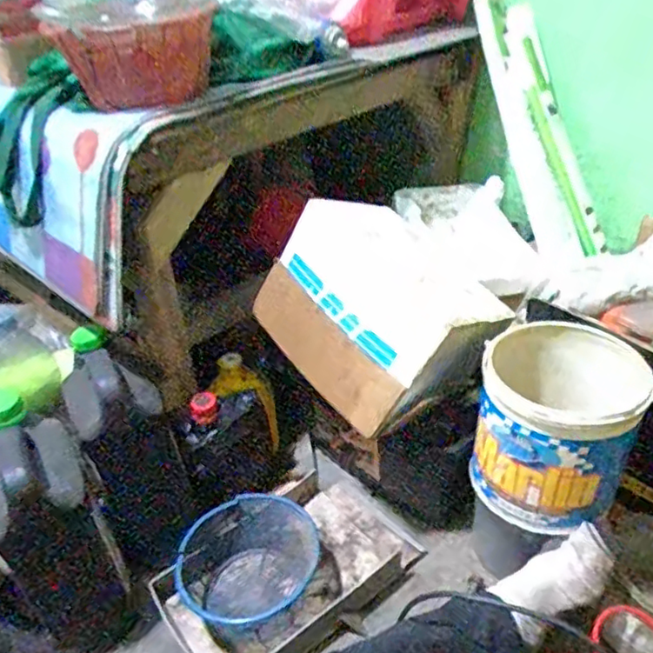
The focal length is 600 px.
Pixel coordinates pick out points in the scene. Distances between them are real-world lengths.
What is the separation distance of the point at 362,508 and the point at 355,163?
54.0 centimetres

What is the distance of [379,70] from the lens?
90.3cm

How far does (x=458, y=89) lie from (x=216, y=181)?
501 mm

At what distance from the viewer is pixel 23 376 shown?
0.884m

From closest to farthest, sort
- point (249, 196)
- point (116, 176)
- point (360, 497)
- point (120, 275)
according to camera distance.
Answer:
1. point (116, 176)
2. point (120, 275)
3. point (249, 196)
4. point (360, 497)

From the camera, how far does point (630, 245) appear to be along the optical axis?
3.418ft

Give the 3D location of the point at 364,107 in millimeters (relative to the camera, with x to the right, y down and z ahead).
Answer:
(57, -327, 916)

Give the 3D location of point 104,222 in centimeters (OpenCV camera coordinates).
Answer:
(-25.1, -11.8, 69.2)

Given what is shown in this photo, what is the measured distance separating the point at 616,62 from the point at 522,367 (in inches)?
21.03

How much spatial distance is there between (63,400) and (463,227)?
0.688 metres

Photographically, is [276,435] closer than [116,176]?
No

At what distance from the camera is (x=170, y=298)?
82.9 cm

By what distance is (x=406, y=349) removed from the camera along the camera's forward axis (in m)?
0.731

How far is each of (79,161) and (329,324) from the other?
34.8 cm

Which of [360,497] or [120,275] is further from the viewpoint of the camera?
[360,497]

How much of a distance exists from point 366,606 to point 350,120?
694 millimetres

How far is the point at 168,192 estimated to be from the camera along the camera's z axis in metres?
0.733

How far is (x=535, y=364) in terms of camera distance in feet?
2.510

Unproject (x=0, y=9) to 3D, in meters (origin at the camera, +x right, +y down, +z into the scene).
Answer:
(-0.405, -0.392, 0.773)

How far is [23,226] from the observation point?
2.622ft

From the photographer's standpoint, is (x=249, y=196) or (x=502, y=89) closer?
(x=249, y=196)

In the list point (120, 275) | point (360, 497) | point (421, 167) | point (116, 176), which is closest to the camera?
point (116, 176)

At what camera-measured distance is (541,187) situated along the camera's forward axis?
0.987 meters
